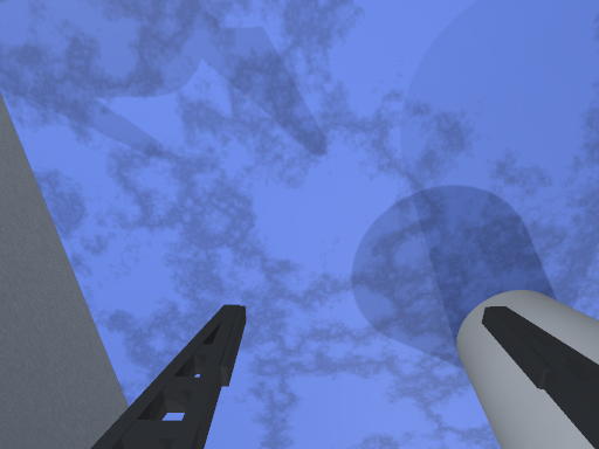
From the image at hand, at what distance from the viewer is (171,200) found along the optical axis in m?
0.159

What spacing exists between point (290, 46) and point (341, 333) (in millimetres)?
154

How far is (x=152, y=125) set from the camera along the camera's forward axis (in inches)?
5.80

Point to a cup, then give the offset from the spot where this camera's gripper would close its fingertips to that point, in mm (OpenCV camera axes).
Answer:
[509,387], offset (71, 44, 43)

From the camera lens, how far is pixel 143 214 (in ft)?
0.529

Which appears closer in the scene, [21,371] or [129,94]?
[129,94]

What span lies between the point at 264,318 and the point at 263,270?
1.22 inches

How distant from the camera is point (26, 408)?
42.89 inches

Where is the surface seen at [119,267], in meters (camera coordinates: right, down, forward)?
(-0.098, 0.023, 0.170)

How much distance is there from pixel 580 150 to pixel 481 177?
1.91 inches

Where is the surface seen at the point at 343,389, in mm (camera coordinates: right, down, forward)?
(28, 106, 199)

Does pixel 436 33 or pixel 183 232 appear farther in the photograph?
pixel 183 232

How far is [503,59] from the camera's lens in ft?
0.459

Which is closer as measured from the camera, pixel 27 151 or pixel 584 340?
pixel 584 340

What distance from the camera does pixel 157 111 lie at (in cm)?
14.5

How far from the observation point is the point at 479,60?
0.140m

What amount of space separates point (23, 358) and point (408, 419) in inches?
51.54

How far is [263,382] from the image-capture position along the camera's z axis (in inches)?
7.74
